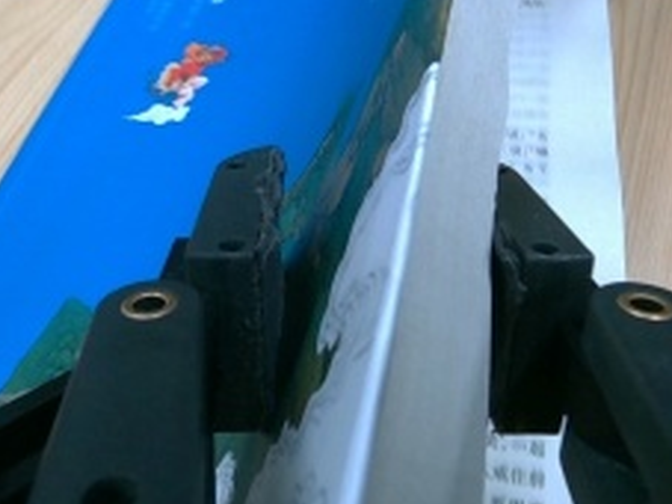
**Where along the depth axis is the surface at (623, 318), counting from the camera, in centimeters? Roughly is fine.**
7 centimeters

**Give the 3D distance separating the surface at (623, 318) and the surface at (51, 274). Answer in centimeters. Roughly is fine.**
16 centimeters

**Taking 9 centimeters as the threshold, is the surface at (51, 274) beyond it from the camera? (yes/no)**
yes

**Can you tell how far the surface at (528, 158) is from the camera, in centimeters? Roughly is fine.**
20 centimeters

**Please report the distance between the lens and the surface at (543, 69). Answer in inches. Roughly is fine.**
9 inches

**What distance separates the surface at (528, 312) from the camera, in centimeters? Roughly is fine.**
8 centimeters

